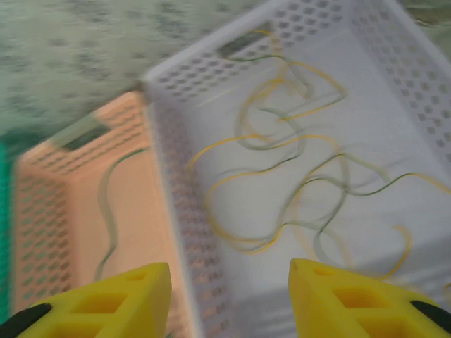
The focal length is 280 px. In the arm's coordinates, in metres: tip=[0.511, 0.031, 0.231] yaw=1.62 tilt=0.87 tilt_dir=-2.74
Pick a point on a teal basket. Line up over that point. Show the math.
Teal basket: at (5, 168)
Going straight down, the gripper lands at: (307, 270)
Offset right in the picture ≈ -0.347 m
Offset up in the picture ≈ 0.128 m
Picture right, in the arm's axes = (cos(yaw), sin(yaw)) = (cos(1.62), sin(1.62)) = (-0.049, 0.999)
Picture up, in the arm's axes = (-sin(yaw), cos(yaw)) = (-0.999, -0.049)
Move = offset right * picture right + offset up * picture up = -0.347 * (-0.049, 0.999) + 0.128 * (-0.999, -0.049) = (-0.111, -0.353) m
Target = tip + move = (0.511, 0.031) + (-0.111, -0.353) = (0.400, -0.322) m
Distance to move = sqrt((-0.111)^2 + (-0.353)^2) = 0.370 m
Lined up before moving (within 0.02 m)? 0.370 >= 0.02, so no
